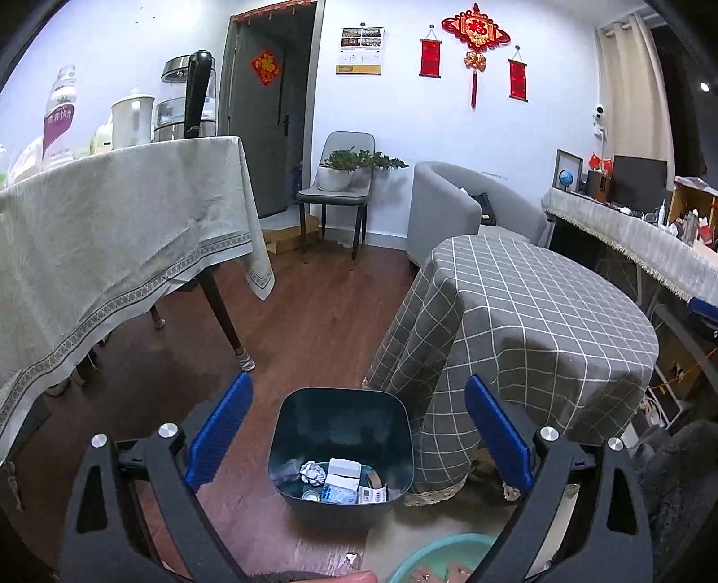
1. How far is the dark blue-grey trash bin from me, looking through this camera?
46.7 cm
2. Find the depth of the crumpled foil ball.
53.8 cm
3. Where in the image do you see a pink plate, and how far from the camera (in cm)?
can't see any pink plate
